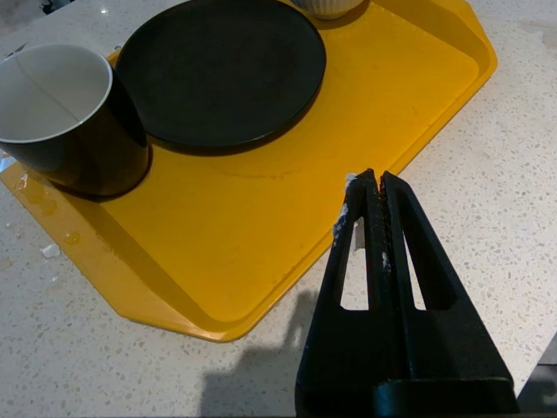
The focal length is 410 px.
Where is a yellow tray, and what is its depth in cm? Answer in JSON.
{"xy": [241, 249], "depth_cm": 31.6}
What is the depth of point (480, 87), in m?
0.40
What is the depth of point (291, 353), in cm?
28.2
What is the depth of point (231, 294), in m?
0.30
